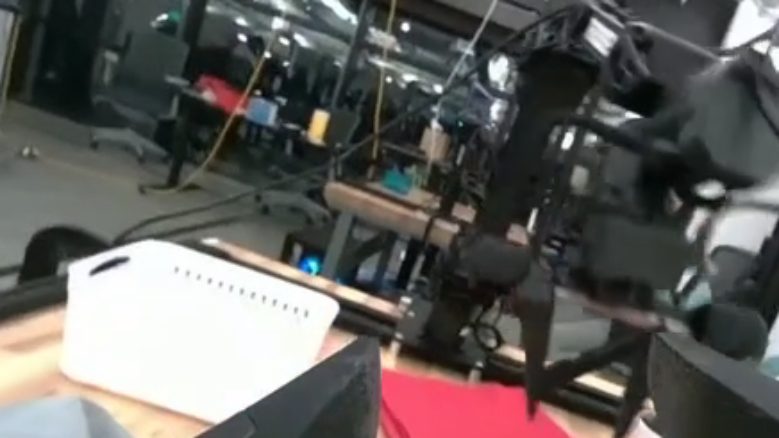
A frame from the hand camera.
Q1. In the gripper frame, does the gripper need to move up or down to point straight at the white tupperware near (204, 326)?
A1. down

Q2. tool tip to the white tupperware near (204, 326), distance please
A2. around 377 millimetres

